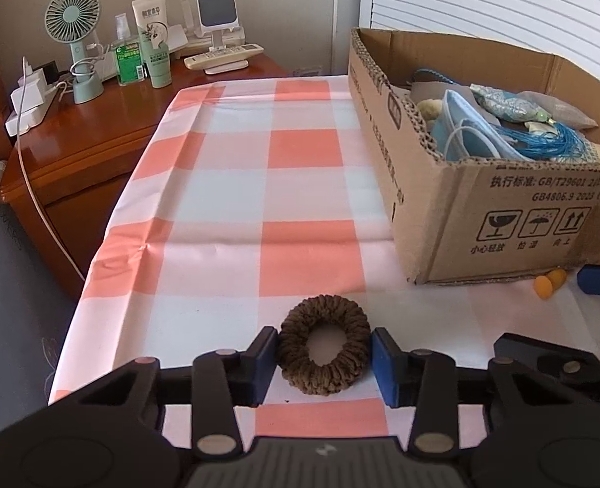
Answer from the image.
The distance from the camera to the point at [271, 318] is 6.9 inches.
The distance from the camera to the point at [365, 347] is 5.8 inches.
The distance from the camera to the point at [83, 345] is 6.5 inches.
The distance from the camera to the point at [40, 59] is 22.5 inches.
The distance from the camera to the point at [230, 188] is 9.7 inches.
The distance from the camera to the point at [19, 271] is 15.9 inches.
